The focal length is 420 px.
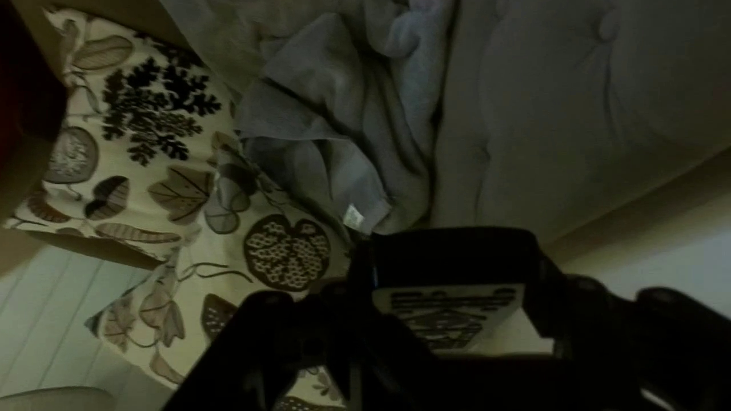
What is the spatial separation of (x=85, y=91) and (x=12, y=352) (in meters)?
1.041

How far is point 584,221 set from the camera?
0.346 m

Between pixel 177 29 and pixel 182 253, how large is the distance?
0.307 meters

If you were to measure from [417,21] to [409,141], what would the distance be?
0.135 m

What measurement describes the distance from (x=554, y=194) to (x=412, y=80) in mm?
236

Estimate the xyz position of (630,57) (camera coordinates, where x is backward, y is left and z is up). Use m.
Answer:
(-0.253, -0.159, 0.092)

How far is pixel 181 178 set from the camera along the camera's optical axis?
632 millimetres

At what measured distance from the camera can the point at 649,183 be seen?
0.289 m

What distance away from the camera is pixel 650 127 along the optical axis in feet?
0.830

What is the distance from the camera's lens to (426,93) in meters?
0.490

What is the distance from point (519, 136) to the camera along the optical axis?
356 mm

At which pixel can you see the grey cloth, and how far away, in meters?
(320, 56), 0.518 meters

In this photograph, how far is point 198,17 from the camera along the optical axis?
52.9 centimetres

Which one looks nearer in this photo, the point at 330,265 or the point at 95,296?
the point at 330,265

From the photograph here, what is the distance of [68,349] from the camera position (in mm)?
1271

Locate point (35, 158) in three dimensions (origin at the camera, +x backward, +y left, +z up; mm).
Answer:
(-936, 743, 113)

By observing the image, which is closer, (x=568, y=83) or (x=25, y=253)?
(x=568, y=83)

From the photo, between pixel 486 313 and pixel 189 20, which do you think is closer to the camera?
pixel 486 313
